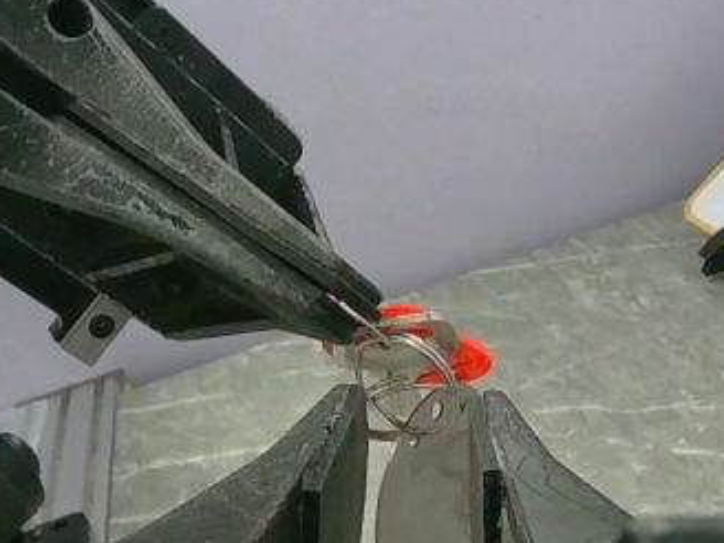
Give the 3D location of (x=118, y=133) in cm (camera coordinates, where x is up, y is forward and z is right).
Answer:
(2.5, 16.6, -4.4)

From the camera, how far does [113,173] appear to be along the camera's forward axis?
0.164 metres

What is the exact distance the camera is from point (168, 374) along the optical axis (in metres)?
0.805

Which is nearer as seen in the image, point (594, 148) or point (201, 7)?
point (201, 7)

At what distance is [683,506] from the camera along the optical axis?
484 mm

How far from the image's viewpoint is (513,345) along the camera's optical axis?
67.9cm

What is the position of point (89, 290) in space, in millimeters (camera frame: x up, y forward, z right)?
(-5, 219, -66)

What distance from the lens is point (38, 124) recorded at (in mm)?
170

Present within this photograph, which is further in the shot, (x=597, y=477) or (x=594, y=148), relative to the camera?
(x=594, y=148)

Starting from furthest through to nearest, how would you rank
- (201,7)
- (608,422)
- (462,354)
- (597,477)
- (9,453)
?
1. (201,7)
2. (608,422)
3. (597,477)
4. (9,453)
5. (462,354)

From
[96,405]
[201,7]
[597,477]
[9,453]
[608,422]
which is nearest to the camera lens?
[9,453]

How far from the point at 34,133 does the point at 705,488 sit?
1.450 ft

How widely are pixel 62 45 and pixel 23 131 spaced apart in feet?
0.060

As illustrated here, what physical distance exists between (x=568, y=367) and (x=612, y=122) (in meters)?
0.283

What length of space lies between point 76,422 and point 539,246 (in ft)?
1.465

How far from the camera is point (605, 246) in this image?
77.9cm

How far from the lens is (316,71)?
2.383 feet

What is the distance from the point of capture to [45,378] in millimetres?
797

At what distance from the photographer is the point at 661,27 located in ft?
2.540

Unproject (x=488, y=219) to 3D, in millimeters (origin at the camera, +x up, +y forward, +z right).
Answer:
(48, 813, 121)

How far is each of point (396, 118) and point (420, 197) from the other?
3.06 inches

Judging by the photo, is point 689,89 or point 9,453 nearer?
point 9,453
